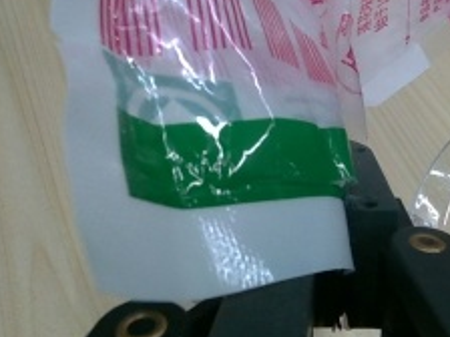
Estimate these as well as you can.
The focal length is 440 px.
What is the maximum extent of the green strip at 266,159 (inches)? Tell me briefly.
Answer: 1.7 inches or so.
Depth of the green strip at 266,159 from the viewer (inches)? Answer in a sentence.
Answer: The camera is 2.9 inches from the green strip at 266,159.
The green strip at 266,159 less wide than 1 inch?
Answer: Yes.
